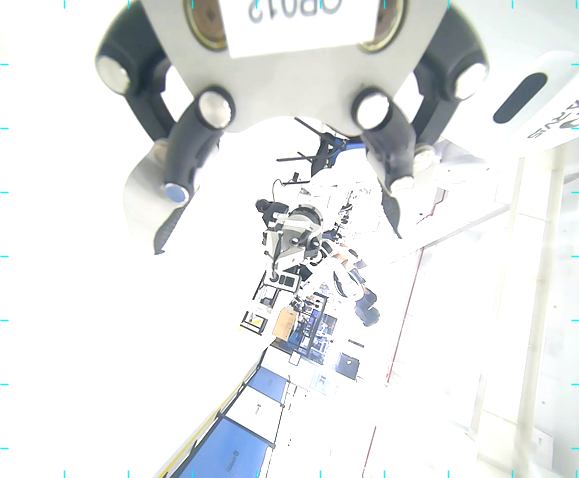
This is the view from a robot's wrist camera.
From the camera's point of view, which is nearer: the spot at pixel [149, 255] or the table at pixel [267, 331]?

spot at pixel [149, 255]

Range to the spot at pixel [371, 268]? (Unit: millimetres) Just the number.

5636

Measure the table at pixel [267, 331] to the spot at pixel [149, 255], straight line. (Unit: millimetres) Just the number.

1636

